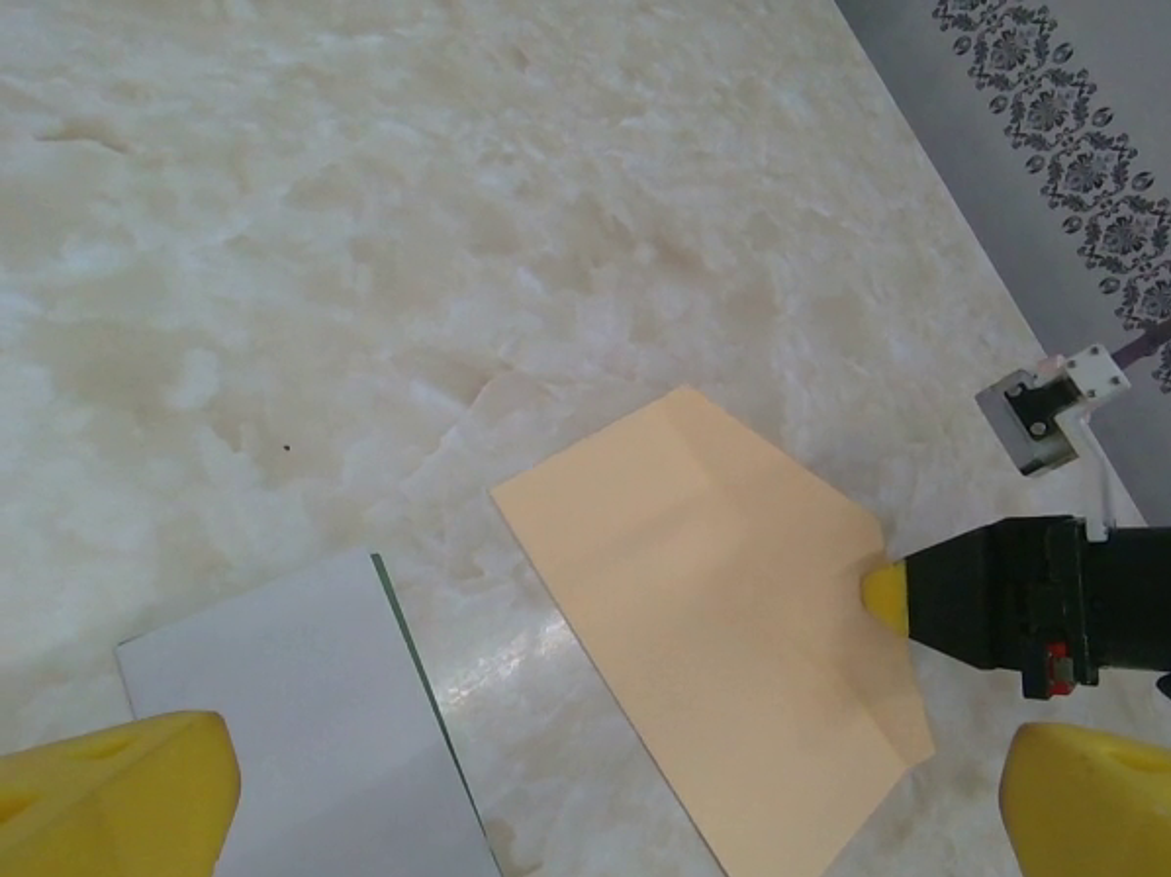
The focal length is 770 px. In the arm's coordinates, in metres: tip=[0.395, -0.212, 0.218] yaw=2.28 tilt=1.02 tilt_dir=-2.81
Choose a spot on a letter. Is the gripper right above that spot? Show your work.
Letter: at (296, 752)
Spot straight below the gripper: (298, 814)
Error right in the picture ~ -0.004 m
Error up in the picture ~ 0.020 m
Picture right, in the arm's axes = (cos(yaw), sin(yaw)) = (cos(2.28), sin(2.28)) = (-0.651, 0.759)
Picture up, in the arm's axes = (-sin(yaw), cos(yaw)) = (-0.759, -0.651)
Move = error right * picture right + error up * picture up = -0.004 * (-0.651, 0.759) + 0.020 * (-0.759, -0.651) = (-0.013, -0.016) m
New position = tip + move = (0.395, -0.212) + (-0.013, -0.016) = (0.382, -0.228) m
Distance to move = sqrt((-0.013)**2 + (-0.016)**2) = 0.021 m
Lined up (within 0.02 m)? 0.021 >= 0.02, so no
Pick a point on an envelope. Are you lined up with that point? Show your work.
Envelope: at (705, 609)
Spot straight below the gripper: (298, 814)
Error right in the picture ~ 0.164 m
Error up in the picture ~ 0.093 m
Picture right, in the arm's axes = (cos(yaw), sin(yaw)) = (cos(2.28), sin(2.28)) = (-0.651, 0.759)
Picture up, in the arm's axes = (-sin(yaw), cos(yaw)) = (-0.759, -0.651)
Move = error right * picture right + error up * picture up = 0.164 * (-0.651, 0.759) + 0.093 * (-0.759, -0.651) = (-0.177, 0.064) m
New position = tip + move = (0.395, -0.212) + (-0.177, 0.064) = (0.218, -0.148) m
Distance to move = sqrt((-0.177)**2 + 0.064**2) = 0.188 m
Lined up (within 0.02 m)? 0.188 >= 0.02, so no
